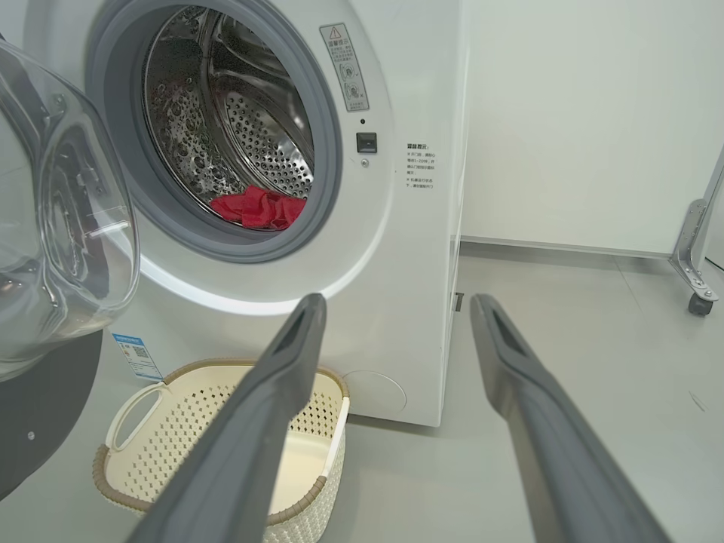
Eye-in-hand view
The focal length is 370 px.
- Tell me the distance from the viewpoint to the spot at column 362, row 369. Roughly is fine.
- Approximately 54 centimeters
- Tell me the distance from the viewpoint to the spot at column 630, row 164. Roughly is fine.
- Approximately 83 centimeters
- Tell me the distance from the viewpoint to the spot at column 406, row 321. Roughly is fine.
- Approximately 48 centimeters
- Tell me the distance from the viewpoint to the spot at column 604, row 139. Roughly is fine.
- Approximately 83 centimeters
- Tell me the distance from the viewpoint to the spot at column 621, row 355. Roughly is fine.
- Approximately 70 centimeters
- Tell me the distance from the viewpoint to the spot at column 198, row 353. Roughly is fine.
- Approximately 61 centimeters
